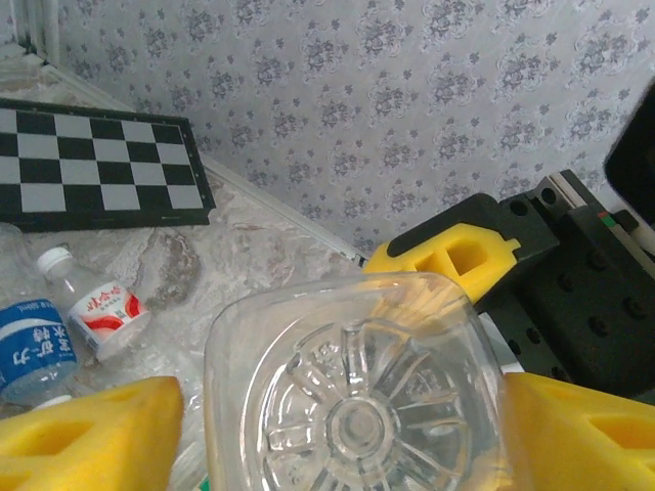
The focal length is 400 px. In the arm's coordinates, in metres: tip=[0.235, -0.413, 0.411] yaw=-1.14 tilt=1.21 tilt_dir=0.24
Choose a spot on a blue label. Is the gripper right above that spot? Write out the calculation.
Blue label: pixel (35, 342)
Spot straight below the gripper: (338, 397)
Offset right in the picture: about -0.138 m
Offset up in the picture: about 0.129 m
Picture right, in the arm's axes = (cos(yaw), sin(yaw)) = (cos(-1.14), sin(-1.14)) = (0.418, -0.909)
Picture up, in the arm's axes = (-sin(yaw), cos(yaw)) = (0.909, 0.418)
Move = offset right * picture right + offset up * picture up = -0.138 * (0.418, -0.909) + 0.129 * (0.909, 0.418) = (0.060, 0.179) m
Target = tip + move = (0.235, -0.413) + (0.060, 0.179) = (0.295, -0.234) m
Length of the move = sqrt(0.060^2 + 0.179^2) = 0.189 m
Lined up (within 0.02 m)? 0.189 >= 0.02, so no
